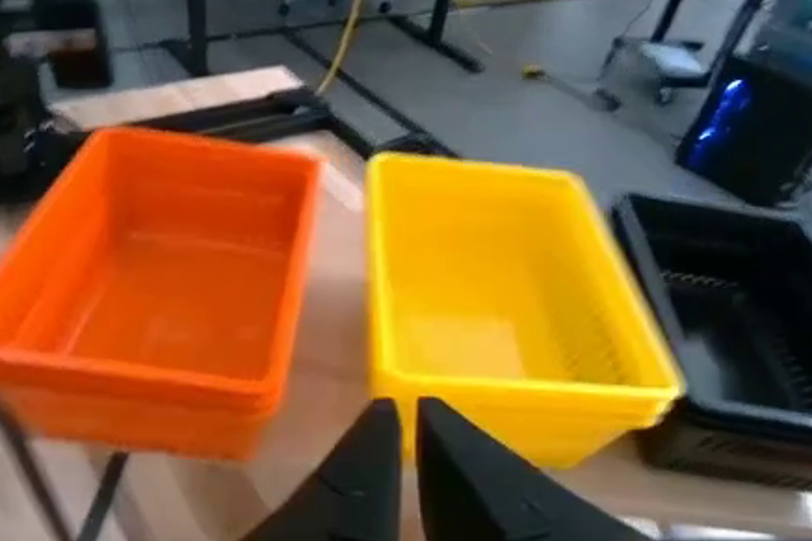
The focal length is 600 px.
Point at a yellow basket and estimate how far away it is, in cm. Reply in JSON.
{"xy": [515, 333], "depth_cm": 33.7}
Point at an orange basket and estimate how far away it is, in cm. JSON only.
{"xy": [123, 329], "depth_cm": 29.5}
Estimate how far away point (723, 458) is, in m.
0.261
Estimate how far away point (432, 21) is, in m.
3.512
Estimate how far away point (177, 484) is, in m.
0.412
